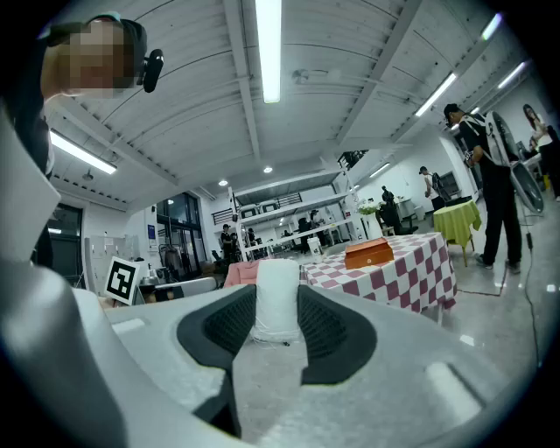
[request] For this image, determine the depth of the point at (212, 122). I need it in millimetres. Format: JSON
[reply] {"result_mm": 1578}
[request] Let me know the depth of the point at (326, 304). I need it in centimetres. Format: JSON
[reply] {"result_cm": 6.5}
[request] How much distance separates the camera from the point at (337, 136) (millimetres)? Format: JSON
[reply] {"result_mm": 2589}
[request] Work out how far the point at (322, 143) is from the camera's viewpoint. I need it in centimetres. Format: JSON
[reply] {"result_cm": 270.0}
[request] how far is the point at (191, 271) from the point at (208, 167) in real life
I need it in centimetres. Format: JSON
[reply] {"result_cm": 448.1}
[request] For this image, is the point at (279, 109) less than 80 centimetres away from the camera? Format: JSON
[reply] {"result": false}
